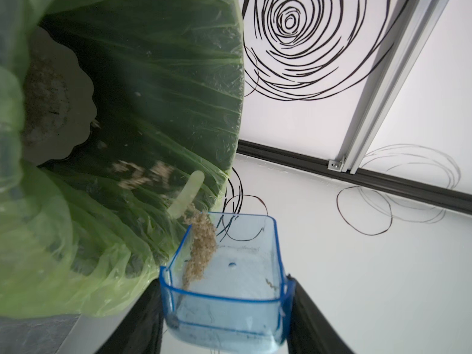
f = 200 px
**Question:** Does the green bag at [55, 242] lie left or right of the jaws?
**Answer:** Left

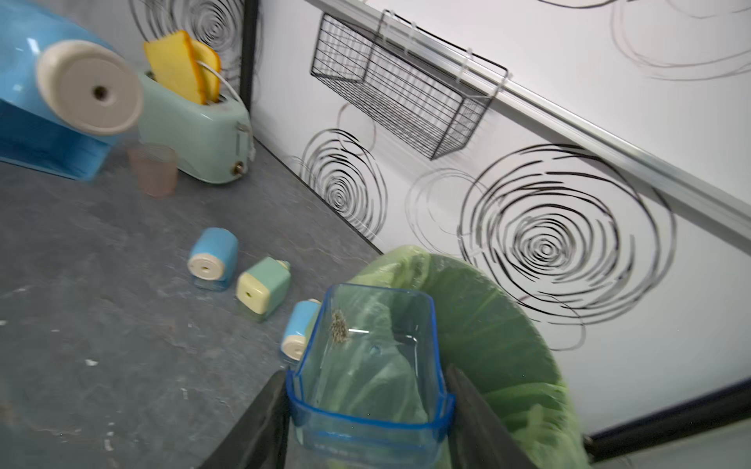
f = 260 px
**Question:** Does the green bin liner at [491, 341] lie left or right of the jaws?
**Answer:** Right

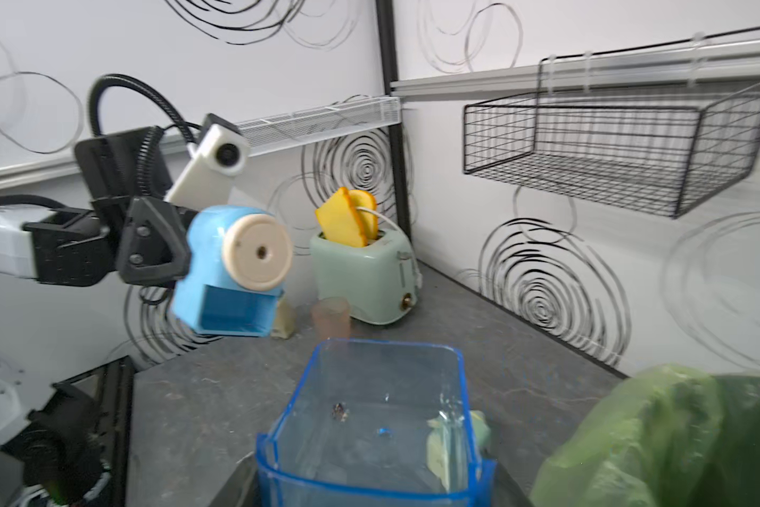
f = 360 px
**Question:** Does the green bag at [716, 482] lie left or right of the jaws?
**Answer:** Right

